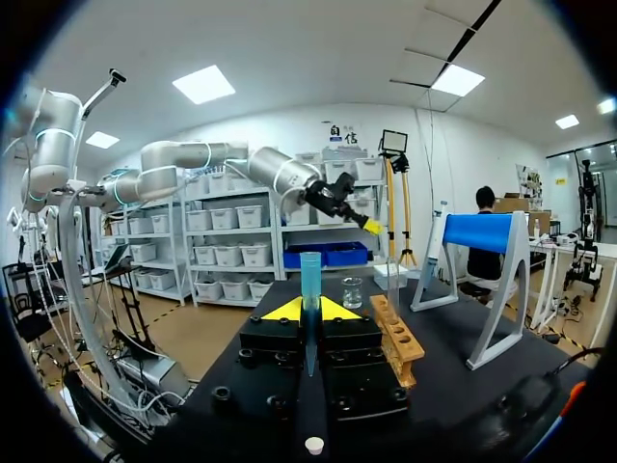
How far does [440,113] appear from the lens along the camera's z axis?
241.3 centimetres

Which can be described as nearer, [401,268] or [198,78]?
[401,268]

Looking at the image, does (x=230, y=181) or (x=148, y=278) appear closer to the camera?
(x=230, y=181)

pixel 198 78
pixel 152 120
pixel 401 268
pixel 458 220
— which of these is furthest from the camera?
pixel 152 120

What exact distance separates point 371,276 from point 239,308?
6.353 ft

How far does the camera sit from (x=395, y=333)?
0.278 metres

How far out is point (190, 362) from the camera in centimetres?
109.4

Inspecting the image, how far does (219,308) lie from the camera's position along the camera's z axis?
217.6 cm

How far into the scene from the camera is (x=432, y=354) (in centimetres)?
28.8

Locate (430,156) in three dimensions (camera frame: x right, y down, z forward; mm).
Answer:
(1691, -979, 2445)

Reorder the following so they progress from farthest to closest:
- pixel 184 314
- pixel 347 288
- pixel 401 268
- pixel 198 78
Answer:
pixel 184 314
pixel 198 78
pixel 401 268
pixel 347 288

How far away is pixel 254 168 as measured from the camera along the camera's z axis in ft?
1.703

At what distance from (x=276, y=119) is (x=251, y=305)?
2451 mm

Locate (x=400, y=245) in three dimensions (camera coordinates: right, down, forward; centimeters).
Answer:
(113.8, 26.3, 244.9)

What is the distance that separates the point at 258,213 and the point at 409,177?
1976 millimetres

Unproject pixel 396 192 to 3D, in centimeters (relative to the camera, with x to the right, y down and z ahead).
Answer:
(108.2, -41.9, 243.6)

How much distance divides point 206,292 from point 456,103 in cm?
431.1

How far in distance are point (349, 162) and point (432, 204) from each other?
1398 mm

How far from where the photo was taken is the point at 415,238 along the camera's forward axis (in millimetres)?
2489

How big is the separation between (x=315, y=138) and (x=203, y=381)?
2.711 metres

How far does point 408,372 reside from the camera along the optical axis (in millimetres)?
226

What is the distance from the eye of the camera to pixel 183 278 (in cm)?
233.2

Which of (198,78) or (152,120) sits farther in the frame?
(152,120)
